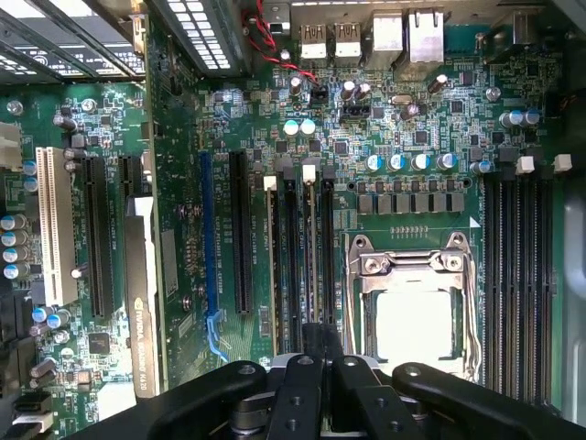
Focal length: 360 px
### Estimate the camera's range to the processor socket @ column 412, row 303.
0.203 m

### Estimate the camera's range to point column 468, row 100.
0.203 m

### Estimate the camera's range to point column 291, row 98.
0.203 m

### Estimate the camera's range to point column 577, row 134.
0.196 m

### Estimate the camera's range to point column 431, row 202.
0.201 m

